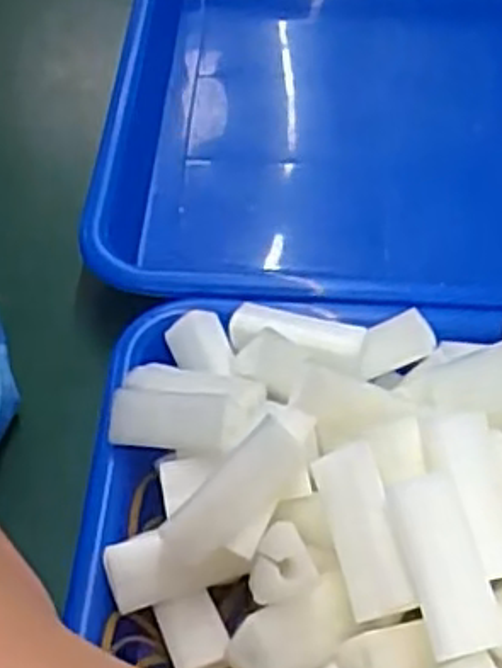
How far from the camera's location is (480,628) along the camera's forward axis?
26.2 centimetres

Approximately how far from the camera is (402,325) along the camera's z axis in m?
0.335

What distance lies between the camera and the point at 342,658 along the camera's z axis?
26.5 centimetres

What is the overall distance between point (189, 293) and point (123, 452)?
70 millimetres

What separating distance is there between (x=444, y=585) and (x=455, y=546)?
1.1 centimetres

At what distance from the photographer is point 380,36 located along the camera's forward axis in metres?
0.517

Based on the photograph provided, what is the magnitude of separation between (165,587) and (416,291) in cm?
14.3

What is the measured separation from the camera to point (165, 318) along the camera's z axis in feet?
1.135

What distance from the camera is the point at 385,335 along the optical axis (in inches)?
13.24

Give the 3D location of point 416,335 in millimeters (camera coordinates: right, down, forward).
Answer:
(57, 0, 334)

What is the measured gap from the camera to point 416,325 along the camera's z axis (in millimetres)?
333

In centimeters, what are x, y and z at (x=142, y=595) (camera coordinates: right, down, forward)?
(-3.2, 7.6, 28.4)

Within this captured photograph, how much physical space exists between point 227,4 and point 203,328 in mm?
242

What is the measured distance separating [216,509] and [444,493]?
0.063 m

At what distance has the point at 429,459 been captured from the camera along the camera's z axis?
0.266 m

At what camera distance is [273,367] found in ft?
1.065

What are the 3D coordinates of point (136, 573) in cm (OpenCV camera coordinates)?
(-3.3, 6.9, 28.0)
